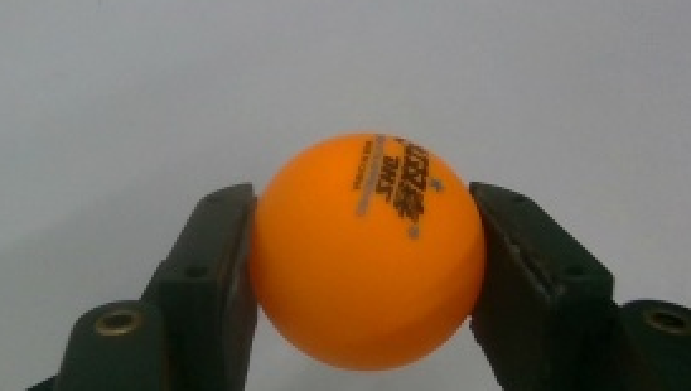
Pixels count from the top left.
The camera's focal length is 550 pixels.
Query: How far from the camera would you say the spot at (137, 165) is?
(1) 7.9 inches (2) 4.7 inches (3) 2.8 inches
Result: (1) 7.9 inches
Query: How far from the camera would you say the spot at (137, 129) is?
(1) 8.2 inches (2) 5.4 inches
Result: (1) 8.2 inches
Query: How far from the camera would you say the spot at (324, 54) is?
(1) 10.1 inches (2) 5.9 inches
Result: (1) 10.1 inches
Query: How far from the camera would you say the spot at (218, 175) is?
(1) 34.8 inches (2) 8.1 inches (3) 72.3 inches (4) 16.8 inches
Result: (2) 8.1 inches
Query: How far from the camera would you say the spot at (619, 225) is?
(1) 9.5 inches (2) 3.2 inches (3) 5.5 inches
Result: (1) 9.5 inches
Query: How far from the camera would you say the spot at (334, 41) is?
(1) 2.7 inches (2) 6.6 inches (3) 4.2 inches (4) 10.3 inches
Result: (4) 10.3 inches
